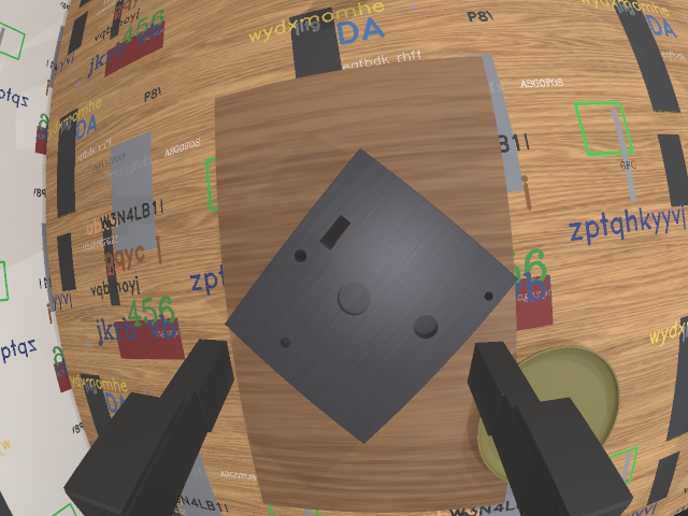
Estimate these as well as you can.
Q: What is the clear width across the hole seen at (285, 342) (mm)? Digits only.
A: 8
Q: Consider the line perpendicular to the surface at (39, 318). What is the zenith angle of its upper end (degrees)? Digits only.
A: 90
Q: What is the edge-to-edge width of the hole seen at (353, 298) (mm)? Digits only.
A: 24
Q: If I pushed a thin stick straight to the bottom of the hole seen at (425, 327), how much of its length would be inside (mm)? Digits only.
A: 16
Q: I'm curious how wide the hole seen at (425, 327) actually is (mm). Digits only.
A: 17
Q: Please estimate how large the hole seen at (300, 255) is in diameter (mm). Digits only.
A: 9
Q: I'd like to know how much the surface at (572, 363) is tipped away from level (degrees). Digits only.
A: 0
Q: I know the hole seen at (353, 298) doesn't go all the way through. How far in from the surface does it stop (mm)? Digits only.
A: 8
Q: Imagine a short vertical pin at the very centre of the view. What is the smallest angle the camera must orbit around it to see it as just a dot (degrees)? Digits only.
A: 10
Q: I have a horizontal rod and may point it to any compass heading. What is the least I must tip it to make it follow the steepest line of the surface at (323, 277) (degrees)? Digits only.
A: 0
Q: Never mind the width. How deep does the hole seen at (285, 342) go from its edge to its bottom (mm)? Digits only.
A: 6
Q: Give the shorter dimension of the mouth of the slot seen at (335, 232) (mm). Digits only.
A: 10
